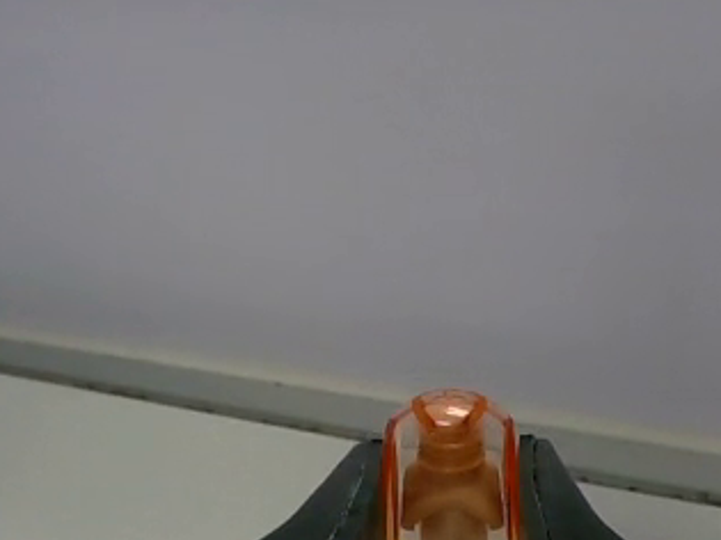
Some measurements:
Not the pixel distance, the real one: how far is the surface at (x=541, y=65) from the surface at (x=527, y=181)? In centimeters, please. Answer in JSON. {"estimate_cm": 5.0}
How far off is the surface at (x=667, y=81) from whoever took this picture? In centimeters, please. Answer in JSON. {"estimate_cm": 29.3}
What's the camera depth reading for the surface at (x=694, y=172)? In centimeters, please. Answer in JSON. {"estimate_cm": 30.9}
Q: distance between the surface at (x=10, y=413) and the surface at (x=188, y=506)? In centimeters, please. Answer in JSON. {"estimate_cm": 15.9}
